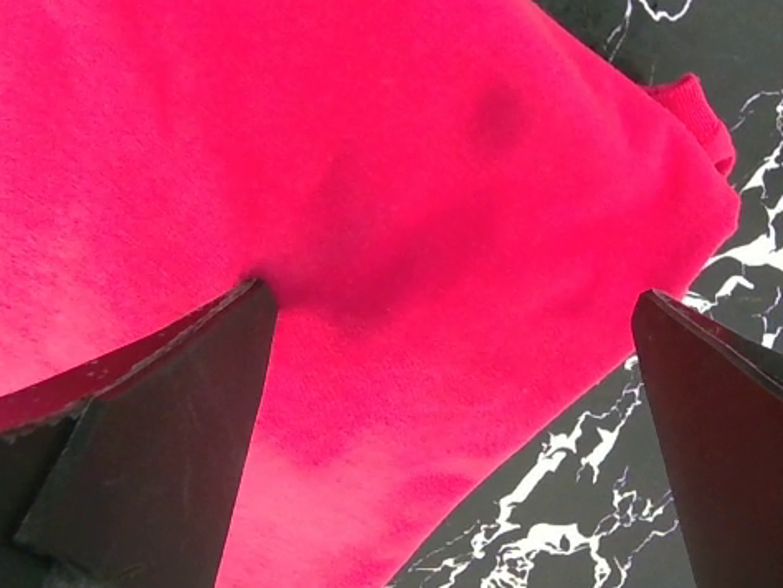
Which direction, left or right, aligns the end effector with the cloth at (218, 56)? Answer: left
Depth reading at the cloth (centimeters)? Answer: 13.0
